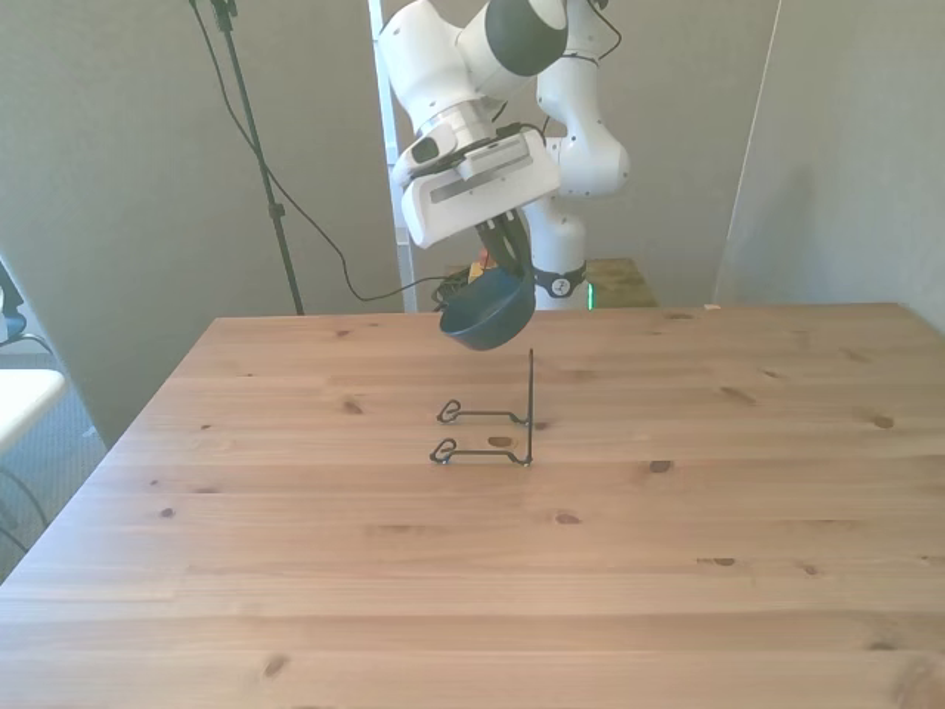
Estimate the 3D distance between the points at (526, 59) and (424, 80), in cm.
11.6
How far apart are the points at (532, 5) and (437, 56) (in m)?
0.113
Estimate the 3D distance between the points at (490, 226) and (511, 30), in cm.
20.8
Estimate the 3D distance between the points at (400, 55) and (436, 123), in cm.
8.3
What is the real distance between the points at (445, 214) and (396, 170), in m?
0.075
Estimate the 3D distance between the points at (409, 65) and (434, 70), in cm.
2.8
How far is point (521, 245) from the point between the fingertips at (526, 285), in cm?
4.8
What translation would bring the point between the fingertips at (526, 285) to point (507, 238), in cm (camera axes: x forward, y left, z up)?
-1.7, 2.4, 5.4
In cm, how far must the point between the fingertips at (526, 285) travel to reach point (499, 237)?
6.7
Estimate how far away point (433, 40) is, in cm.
63.6
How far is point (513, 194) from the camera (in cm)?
68.5
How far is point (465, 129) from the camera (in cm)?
64.3
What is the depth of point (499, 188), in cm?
68.0
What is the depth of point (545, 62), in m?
0.653
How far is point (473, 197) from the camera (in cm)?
66.9
